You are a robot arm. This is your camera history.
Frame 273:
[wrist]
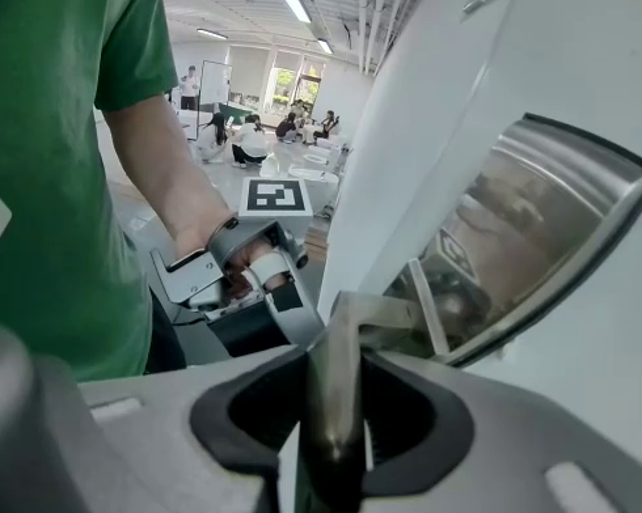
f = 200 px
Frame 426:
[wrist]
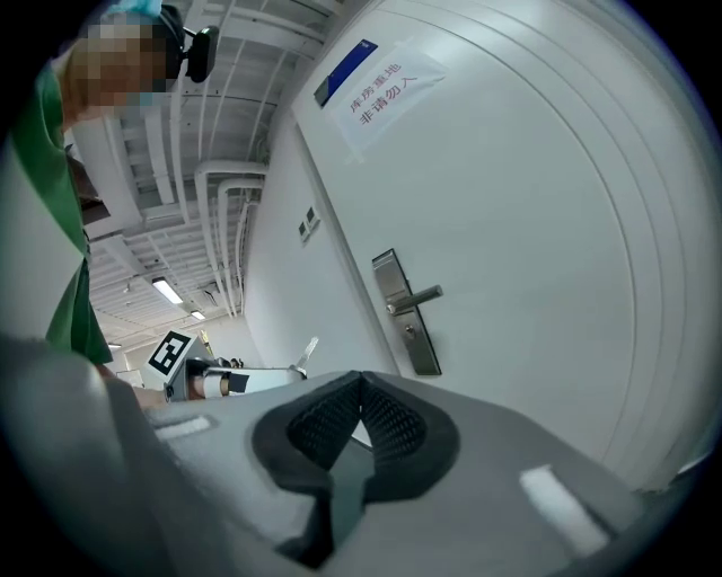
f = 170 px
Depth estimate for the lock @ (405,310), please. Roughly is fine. Around 393 millimeters
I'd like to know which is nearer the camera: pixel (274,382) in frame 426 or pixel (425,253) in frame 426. Pixel (274,382) in frame 426
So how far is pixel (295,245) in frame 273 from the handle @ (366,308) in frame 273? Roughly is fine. Around 115 millimeters
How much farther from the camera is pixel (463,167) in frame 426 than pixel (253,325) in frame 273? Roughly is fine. 70 millimeters
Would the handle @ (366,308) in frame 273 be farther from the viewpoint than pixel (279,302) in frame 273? No
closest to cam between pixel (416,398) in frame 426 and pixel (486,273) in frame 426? Pixel (416,398) in frame 426
